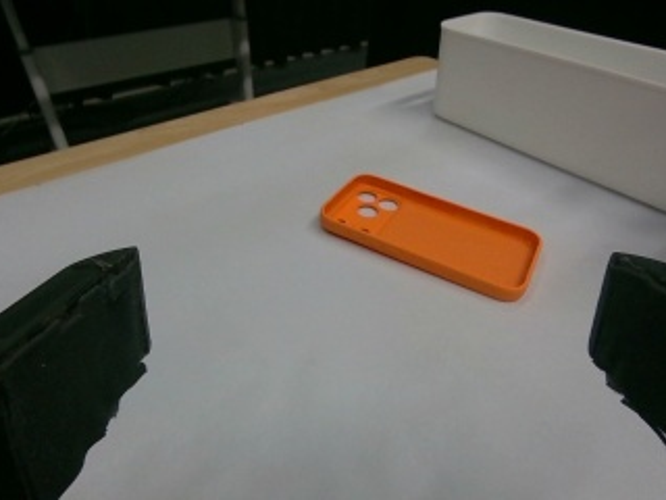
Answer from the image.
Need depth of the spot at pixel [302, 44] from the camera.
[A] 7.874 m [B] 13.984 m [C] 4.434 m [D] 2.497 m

[D] 2.497 m

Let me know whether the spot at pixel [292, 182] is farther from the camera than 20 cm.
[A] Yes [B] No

[A] Yes

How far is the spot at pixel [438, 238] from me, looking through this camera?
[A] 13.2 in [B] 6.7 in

[A] 13.2 in

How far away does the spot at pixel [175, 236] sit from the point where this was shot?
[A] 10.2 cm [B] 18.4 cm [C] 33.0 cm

[C] 33.0 cm

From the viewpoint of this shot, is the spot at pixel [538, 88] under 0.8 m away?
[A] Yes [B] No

[A] Yes

